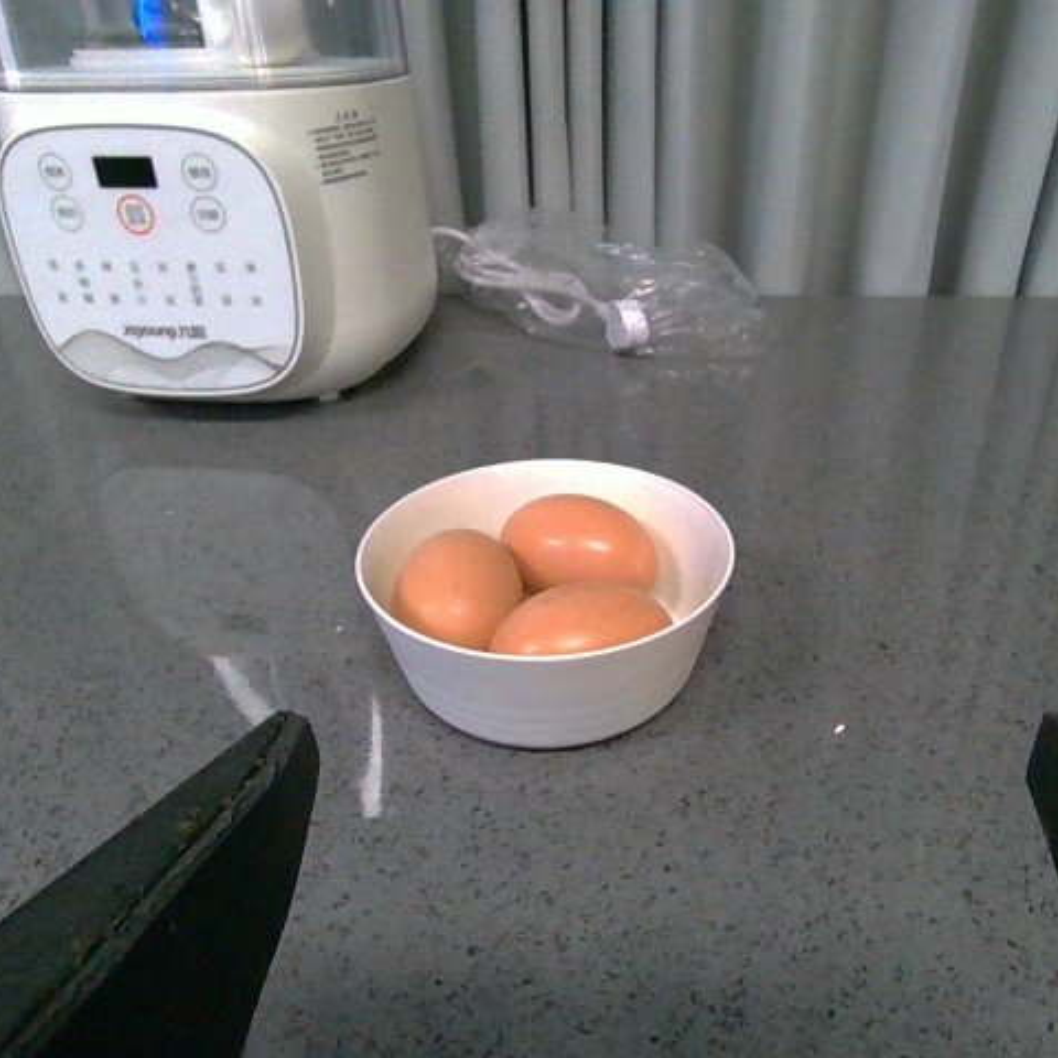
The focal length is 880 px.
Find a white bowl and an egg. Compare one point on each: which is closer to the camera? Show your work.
White bowl: at (541, 684), depth ≈ 23.3 cm
Egg: at (583, 543), depth ≈ 29.1 cm
Comparison: 23.3 < 29.1
Closer: white bowl
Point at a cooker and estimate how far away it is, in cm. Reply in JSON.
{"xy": [210, 221], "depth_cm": 41.2}
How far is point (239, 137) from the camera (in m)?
0.395
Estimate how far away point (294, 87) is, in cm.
40.5
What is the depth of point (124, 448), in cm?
45.2
